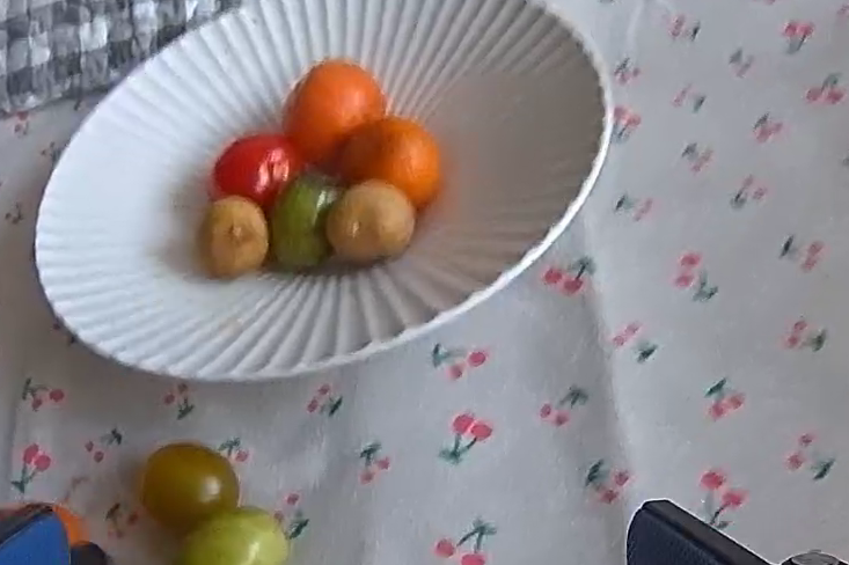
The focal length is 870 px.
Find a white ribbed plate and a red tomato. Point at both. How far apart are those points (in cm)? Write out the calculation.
White ribbed plate: pixel (467, 58), depth ≈ 33.3 cm
Red tomato: pixel (255, 168), depth ≈ 31.3 cm
Gap across the image ≈ 9.4 cm
Depth gap = 33.3 − 31.3 = 2.0 cm
Distance = √(gap across the image² + depth gap²) = √(9.4² + 2.0²) = 9.6 cm
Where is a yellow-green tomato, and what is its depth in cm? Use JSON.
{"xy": [229, 560], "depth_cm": 23.2}
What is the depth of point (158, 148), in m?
0.354
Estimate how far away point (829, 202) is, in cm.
26.3
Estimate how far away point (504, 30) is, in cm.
32.5
